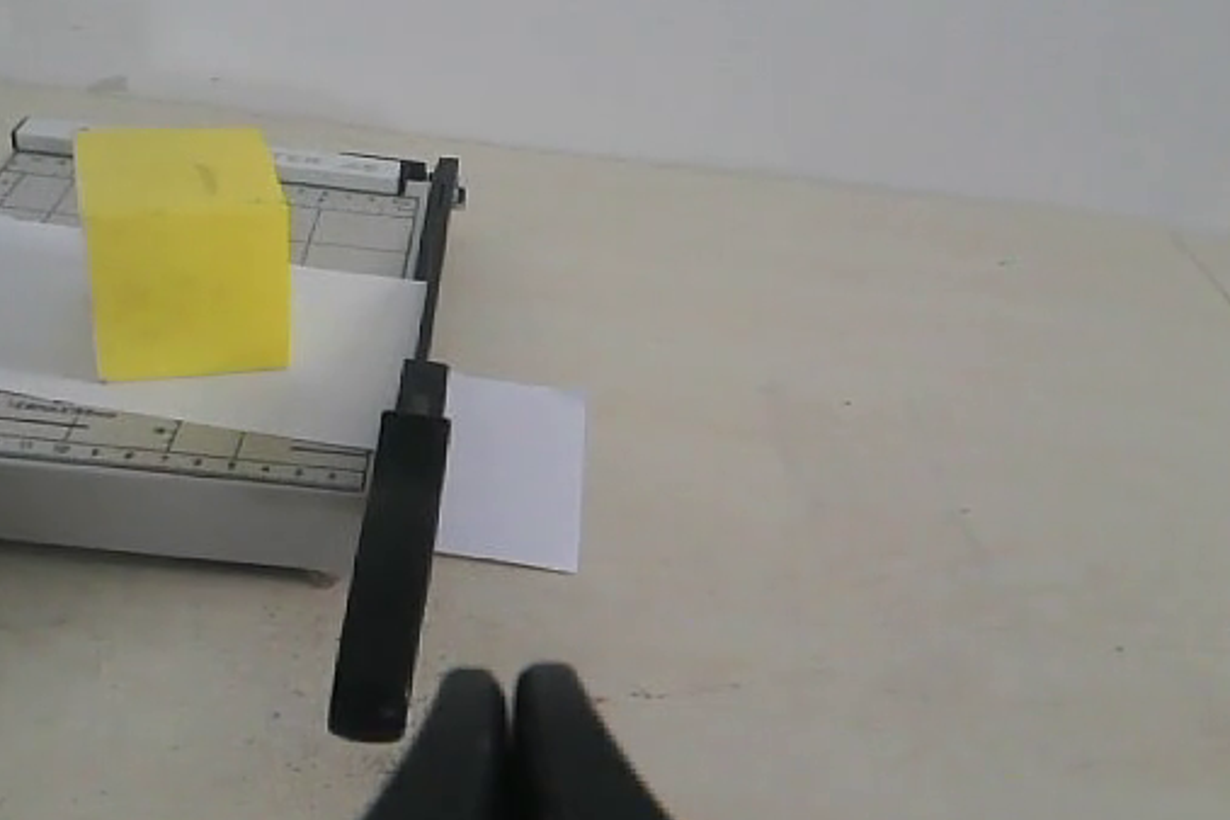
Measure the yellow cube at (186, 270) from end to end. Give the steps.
Real span ≈ 7.7 cm
Endpoints: (177, 130), (194, 375)
Span in the image = sqrt((194 - 177)^2 + (375 - 130)^2) = 246 px
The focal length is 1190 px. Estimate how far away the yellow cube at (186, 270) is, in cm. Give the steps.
Distance from the camera = focal length * real span / span in the image = 1190 * 7.7 / 246 = 37.2 cm
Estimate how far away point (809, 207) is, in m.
0.61
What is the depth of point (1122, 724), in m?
0.35
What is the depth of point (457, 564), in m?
0.38
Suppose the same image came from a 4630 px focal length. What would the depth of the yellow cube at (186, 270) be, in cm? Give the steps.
Distance from the camera = focal length * real span / span in the image = 4630 * 7.7 / 246 = 144.9 cm
